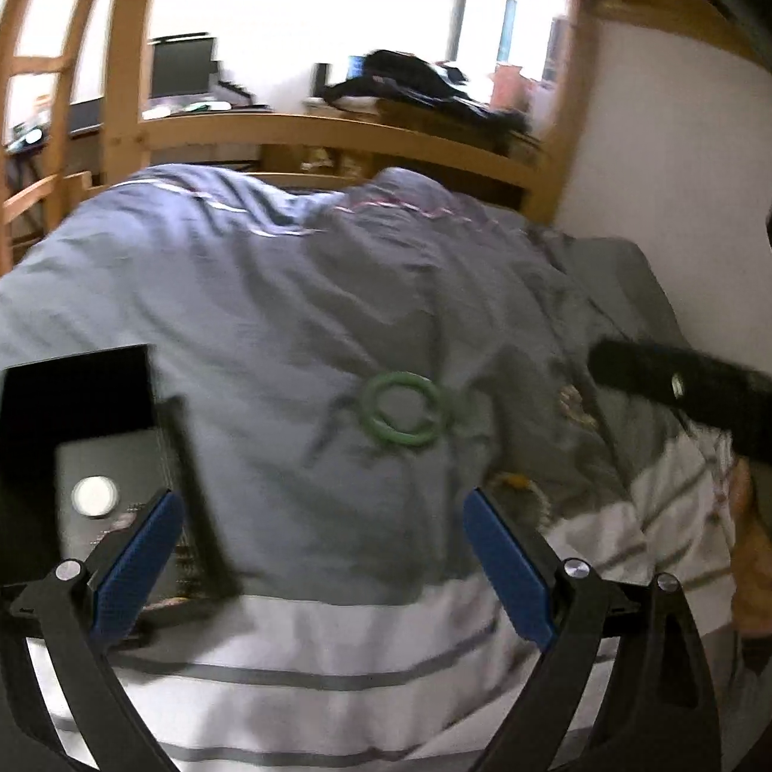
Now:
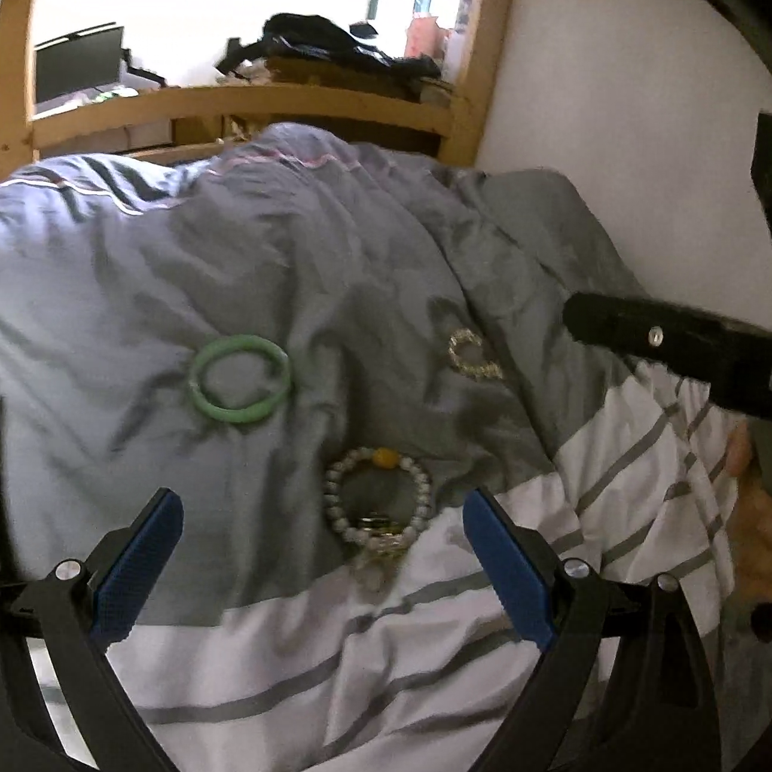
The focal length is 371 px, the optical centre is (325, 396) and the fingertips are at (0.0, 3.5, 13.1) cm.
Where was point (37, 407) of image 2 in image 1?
[222, 410]
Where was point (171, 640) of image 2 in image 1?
[375, 616]
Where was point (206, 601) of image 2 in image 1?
[398, 585]
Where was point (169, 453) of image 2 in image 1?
[358, 465]
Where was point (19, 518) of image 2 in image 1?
[227, 515]
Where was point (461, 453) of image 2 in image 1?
[572, 480]
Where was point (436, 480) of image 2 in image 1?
[554, 499]
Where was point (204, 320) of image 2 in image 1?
[367, 352]
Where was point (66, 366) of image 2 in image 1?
[242, 376]
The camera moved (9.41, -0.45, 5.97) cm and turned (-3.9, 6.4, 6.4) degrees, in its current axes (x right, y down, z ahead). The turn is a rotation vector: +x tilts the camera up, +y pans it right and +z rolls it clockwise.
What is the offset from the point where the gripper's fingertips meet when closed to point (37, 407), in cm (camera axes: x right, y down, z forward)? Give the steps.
Match in image 1: (222, 410)
Lens distortion: too large to triangulate
Depth by eye ≈ 19.6 cm
Right of the camera ≈ -19.6 cm
Down from the camera ≈ 0.8 cm
From the fingertips = (right, down, depth) - fingertips = (-19.6, 0.8, 19.6) - (0.0, 3.5, 13.1) = (-19.6, -2.7, 6.5) cm
Between the fingers? no
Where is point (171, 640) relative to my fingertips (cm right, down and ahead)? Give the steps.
Match in image 1: (375, 616)
Lens distortion: too large to triangulate
Depth by eye ≈ 14.0 cm
Right of the camera ≈ -7.5 cm
Down from the camera ≈ 11.9 cm
From the fingertips = (right, down, depth) - fingertips = (-7.5, 11.9, 14.0) - (0.0, 3.5, 13.1) = (-7.5, 8.4, 0.9) cm
Between the fingers? no
